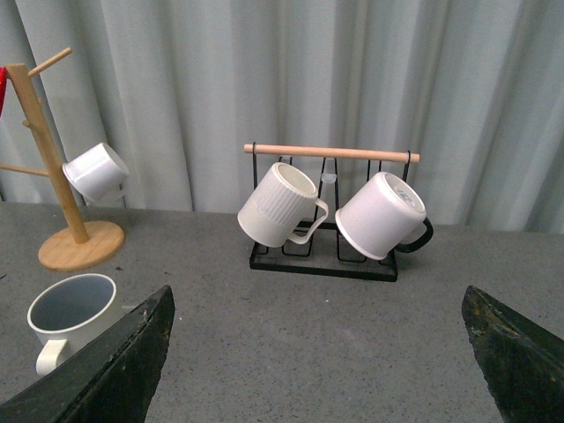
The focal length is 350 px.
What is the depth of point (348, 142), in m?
0.638
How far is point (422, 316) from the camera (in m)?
0.462
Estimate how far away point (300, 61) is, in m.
0.555
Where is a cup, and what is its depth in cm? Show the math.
Position in the image: (280, 202)
Endpoints: (260, 243), (309, 178)
Size in pixels = sqrt((309 - 260)^2 + (243 - 178)^2) = 81 px
True size ≈ 11.5 cm
Depth = focal length * true size / size in pixels = 350 * 11.5 / 81 = 49.7 cm
